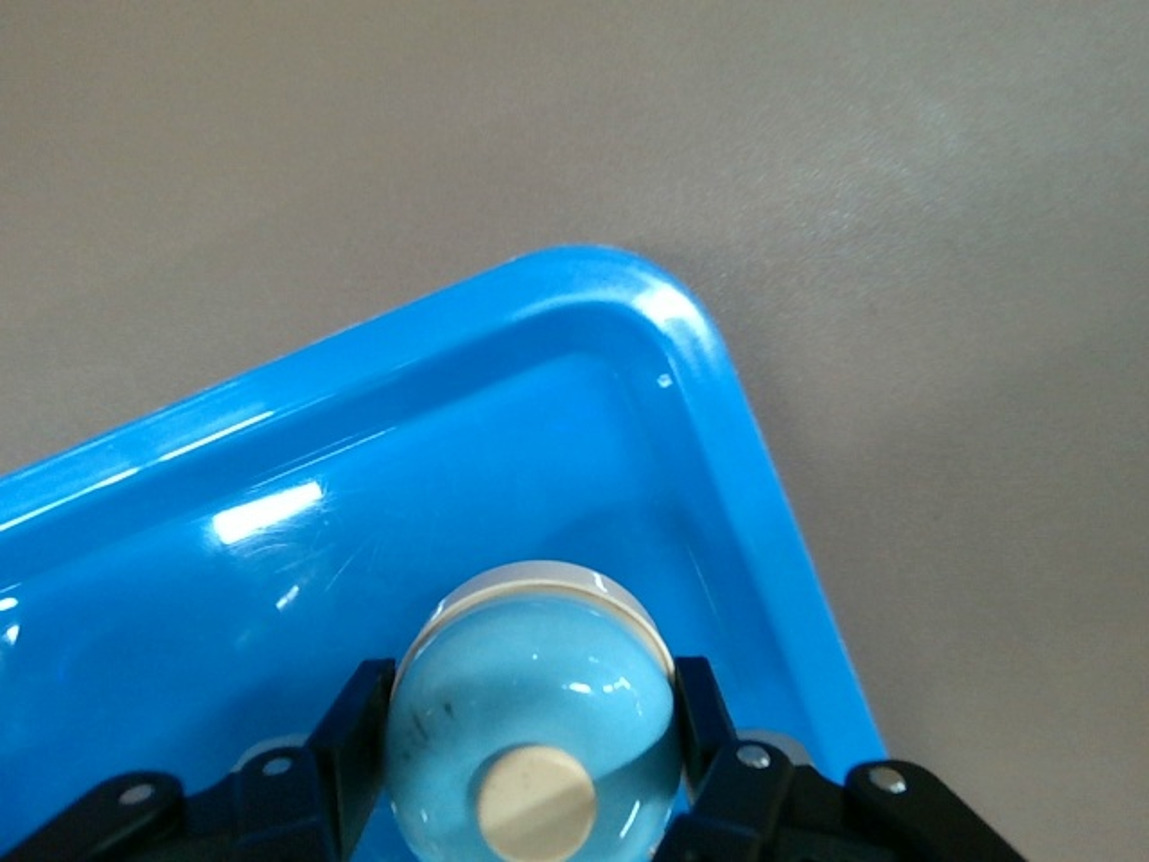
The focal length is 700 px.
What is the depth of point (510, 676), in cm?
12.2
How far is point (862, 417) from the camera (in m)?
0.20
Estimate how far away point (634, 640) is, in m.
0.13
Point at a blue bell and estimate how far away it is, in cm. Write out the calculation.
Location: (534, 692)
Opposite edges: (388, 711), (674, 711)
Span in the image = 674 - 388 = 286 px
Physical span: about 5.4 cm
Depth = focal length * physical span / span in the image = 700 * 5.4 / 286 = 13.2 cm
